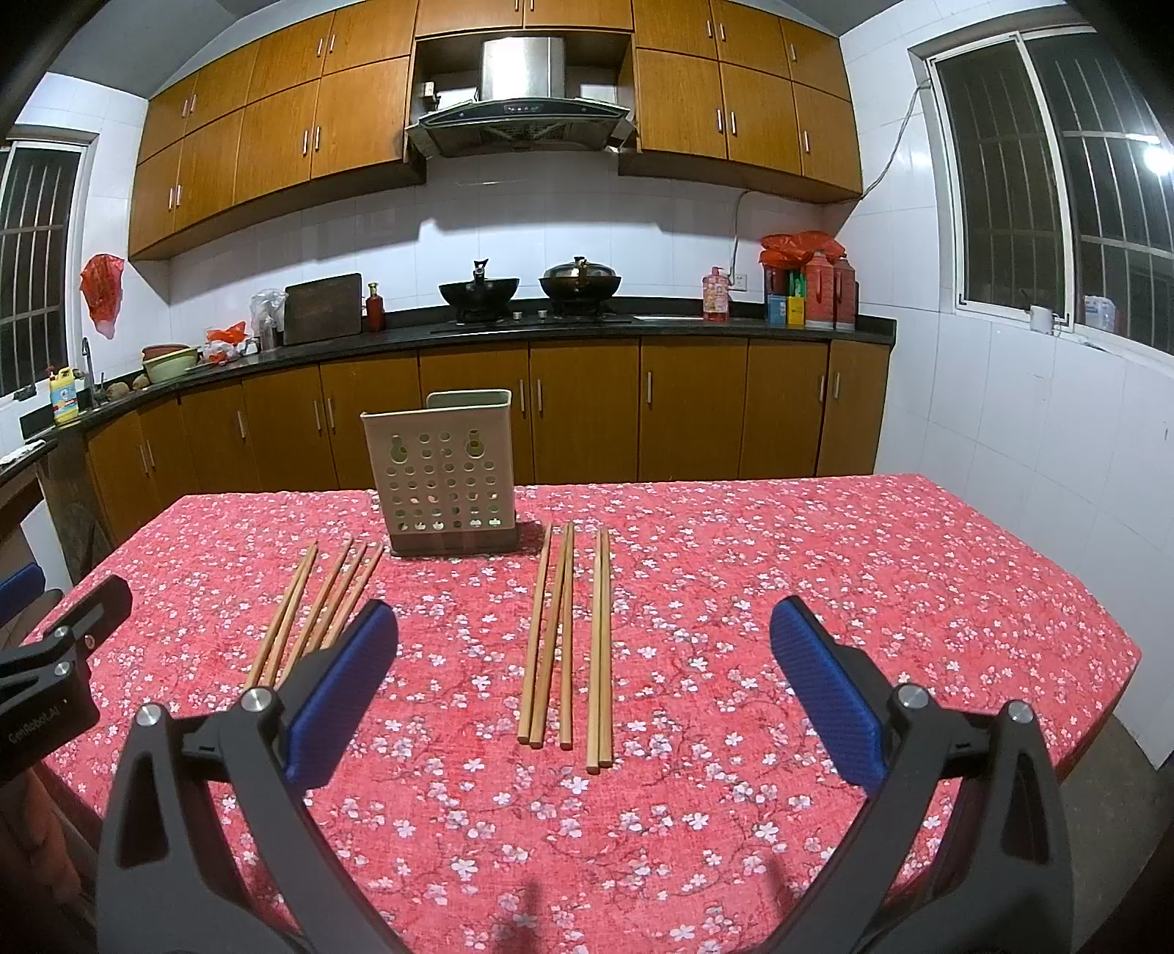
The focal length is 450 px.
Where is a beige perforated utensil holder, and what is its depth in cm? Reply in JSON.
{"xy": [442, 461], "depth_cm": 37.9}
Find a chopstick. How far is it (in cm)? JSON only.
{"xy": [544, 558], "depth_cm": 40.2}
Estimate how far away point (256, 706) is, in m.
0.06
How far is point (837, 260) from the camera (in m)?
1.68
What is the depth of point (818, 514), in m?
0.49
